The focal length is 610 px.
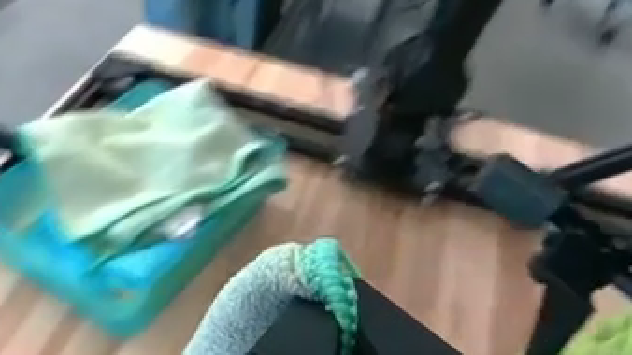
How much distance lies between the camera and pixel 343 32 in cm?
262.7

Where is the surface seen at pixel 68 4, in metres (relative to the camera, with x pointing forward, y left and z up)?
(2.713, 1.119, 0.777)

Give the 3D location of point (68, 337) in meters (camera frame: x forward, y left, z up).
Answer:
(0.501, 0.211, -0.136)

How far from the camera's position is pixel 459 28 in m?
0.60

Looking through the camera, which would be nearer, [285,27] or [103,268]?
[103,268]

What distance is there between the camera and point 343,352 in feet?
0.28

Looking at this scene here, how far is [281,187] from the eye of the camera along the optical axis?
1.913ft

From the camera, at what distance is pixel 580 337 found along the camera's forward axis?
0.56 metres

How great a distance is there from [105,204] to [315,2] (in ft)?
7.82

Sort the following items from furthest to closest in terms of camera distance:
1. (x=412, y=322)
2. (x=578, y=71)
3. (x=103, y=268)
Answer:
(x=578, y=71) > (x=103, y=268) > (x=412, y=322)

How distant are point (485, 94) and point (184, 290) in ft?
7.23

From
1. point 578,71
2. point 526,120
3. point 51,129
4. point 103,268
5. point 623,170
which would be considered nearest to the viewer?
point 103,268

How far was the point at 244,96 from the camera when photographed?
783 mm

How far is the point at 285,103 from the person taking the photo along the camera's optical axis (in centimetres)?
77.7

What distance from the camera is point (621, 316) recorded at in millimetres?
568

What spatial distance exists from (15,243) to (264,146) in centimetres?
23.9

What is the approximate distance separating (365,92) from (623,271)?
21.05 inches

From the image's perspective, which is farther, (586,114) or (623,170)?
(586,114)

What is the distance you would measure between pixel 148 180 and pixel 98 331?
0.471 ft

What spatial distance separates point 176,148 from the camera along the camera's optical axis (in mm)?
579

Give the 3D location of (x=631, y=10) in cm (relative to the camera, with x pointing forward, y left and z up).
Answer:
(341.5, -172.0, 91.1)

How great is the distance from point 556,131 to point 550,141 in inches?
67.57

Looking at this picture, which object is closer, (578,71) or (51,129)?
(51,129)
